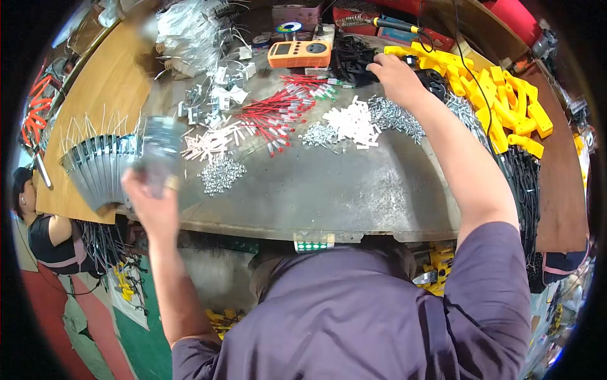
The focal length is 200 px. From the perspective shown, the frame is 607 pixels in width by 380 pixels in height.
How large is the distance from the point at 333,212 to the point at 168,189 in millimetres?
264

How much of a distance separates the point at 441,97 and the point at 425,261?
3.219 feet

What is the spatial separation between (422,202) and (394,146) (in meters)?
0.120

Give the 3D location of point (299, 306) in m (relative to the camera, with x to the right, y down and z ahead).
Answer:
(-0.009, 0.139, 0.221)

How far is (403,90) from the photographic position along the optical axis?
0.878 ft

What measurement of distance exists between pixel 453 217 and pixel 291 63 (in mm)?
448

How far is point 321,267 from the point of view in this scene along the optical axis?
0.340m

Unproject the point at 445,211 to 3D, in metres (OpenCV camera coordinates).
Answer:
(0.272, 0.027, 0.312)

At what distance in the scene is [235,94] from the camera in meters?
0.338

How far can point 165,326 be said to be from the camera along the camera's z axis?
0.226 meters

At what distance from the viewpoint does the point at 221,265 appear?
105.0 centimetres

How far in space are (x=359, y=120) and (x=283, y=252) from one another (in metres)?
0.328

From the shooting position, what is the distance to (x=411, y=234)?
0.306 meters

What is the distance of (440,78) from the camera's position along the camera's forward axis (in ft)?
1.053

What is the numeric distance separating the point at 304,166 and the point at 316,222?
97mm

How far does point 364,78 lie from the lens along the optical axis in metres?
0.362

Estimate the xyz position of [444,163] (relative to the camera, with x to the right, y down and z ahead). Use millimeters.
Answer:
(217, -54, 247)

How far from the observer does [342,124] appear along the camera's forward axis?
336mm
